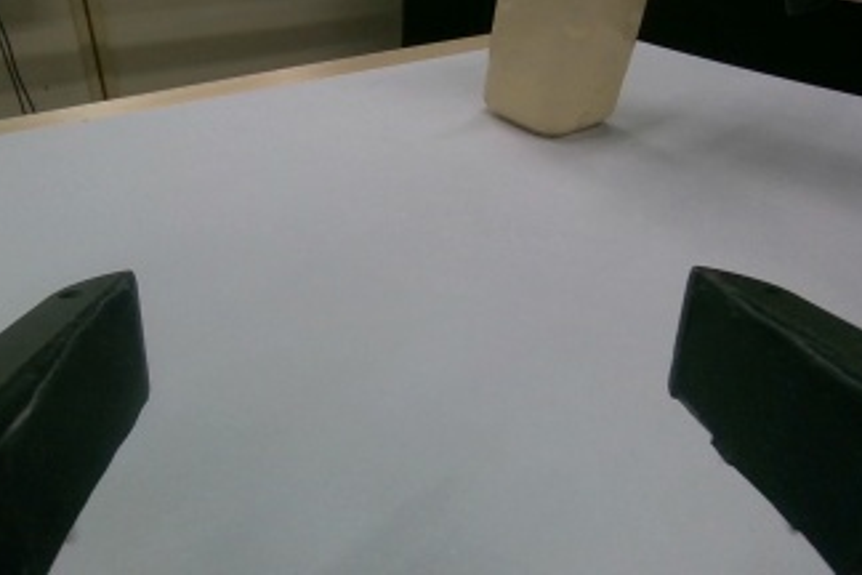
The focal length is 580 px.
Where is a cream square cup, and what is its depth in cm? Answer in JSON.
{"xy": [568, 11], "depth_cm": 36.7}
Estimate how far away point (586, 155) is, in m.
0.396
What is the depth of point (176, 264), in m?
0.277
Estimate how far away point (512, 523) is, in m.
0.176
